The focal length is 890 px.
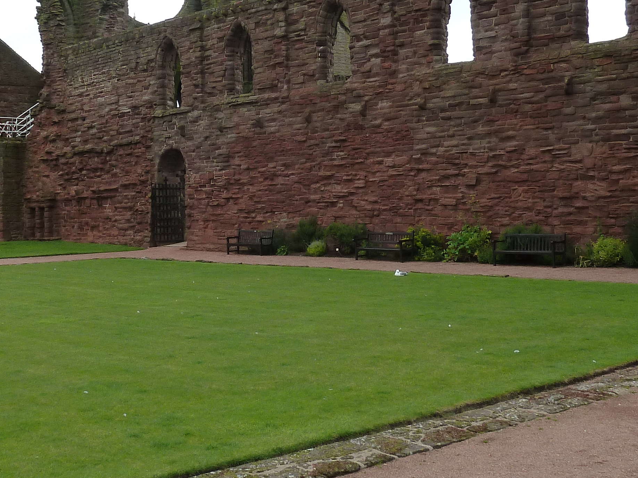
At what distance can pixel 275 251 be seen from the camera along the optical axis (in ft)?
70.7

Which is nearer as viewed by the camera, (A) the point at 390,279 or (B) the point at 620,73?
(A) the point at 390,279

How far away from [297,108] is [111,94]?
780cm

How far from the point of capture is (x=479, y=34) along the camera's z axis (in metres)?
18.5

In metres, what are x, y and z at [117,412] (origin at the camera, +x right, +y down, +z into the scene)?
(-1.26, 1.09, 5.51)

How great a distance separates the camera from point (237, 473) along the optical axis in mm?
4515

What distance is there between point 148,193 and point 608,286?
1573 centimetres

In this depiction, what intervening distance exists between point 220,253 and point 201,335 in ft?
45.5

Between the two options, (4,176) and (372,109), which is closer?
(372,109)

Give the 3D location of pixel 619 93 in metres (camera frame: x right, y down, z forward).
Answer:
(5.38, -2.66, 16.73)

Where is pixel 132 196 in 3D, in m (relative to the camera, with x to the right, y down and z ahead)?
(-5.57, -1.26, 26.15)

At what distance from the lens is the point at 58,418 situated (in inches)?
210

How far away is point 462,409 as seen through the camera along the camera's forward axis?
585cm

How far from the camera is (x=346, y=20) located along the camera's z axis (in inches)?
841

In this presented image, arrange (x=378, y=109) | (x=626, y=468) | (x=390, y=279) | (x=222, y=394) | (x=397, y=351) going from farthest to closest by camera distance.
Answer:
(x=378, y=109) > (x=390, y=279) > (x=397, y=351) > (x=222, y=394) > (x=626, y=468)

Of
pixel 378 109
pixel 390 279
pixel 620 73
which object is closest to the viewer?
pixel 390 279

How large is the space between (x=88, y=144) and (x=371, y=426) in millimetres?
23811

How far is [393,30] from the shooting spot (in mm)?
19901

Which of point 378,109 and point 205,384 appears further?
point 378,109

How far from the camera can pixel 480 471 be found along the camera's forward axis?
4.69 m

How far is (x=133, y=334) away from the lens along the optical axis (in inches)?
334

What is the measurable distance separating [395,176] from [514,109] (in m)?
3.10

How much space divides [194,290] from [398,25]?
972 cm
